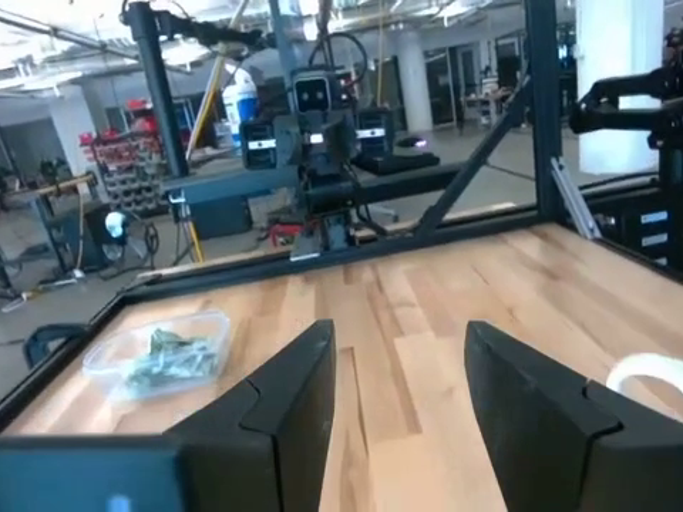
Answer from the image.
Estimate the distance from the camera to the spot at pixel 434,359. 433 millimeters
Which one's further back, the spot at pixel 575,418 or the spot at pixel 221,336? the spot at pixel 221,336
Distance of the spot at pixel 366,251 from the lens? 686 millimeters
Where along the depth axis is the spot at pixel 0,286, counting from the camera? 3111 millimeters
